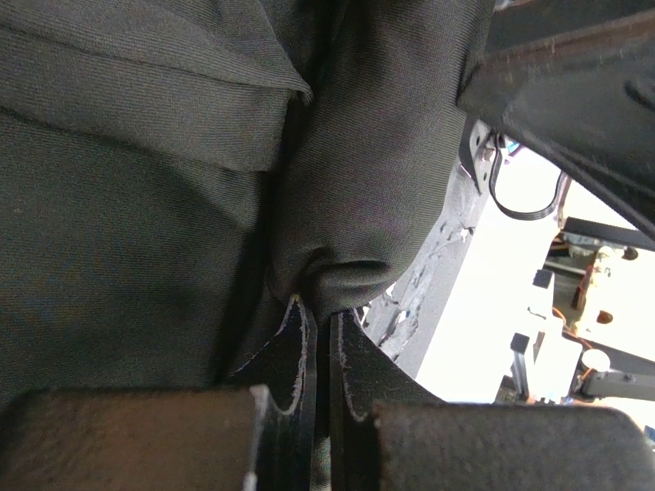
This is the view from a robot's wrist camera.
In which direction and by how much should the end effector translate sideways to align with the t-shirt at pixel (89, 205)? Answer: 5.2 cm to the left
